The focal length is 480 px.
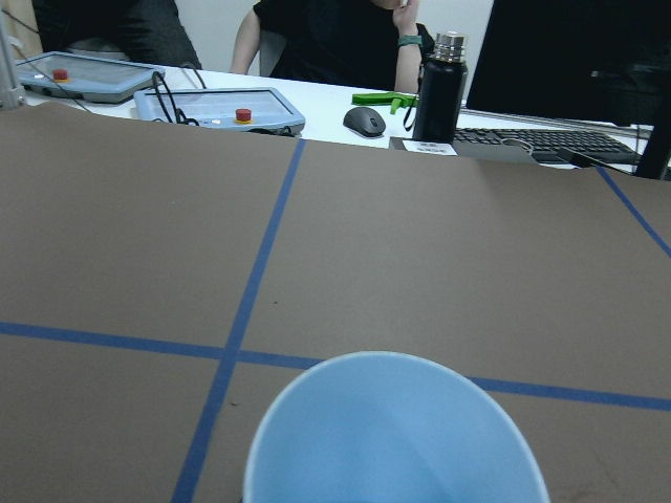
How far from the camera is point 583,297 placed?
0.407m

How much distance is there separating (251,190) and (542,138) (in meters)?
0.699

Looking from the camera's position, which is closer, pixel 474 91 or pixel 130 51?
pixel 474 91

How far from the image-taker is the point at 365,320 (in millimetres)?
355

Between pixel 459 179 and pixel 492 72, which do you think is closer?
pixel 459 179

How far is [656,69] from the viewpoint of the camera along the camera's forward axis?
0.710m

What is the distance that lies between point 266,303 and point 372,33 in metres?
1.231

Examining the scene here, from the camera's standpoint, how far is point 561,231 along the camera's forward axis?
0.500m

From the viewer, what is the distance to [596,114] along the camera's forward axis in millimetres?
745

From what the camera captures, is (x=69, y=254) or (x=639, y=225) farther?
(x=639, y=225)

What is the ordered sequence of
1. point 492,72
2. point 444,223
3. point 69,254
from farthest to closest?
point 492,72 > point 444,223 > point 69,254

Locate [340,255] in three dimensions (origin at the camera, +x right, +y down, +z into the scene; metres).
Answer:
(0.004, 0.005, 0.422)

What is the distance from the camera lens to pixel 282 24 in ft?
4.813

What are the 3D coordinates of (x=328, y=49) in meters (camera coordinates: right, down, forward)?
(-0.020, -0.583, 1.408)

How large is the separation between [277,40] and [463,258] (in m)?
1.285

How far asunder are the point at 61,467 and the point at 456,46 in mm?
721

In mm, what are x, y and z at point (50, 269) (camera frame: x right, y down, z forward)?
(-217, 15, 367)

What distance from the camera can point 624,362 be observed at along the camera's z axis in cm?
34.6

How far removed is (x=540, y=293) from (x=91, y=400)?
340 millimetres

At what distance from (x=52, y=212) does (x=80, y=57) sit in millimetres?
877

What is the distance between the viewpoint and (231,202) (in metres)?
0.481

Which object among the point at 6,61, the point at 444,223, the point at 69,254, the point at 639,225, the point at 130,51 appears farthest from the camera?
the point at 130,51

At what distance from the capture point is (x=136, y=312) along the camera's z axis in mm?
337
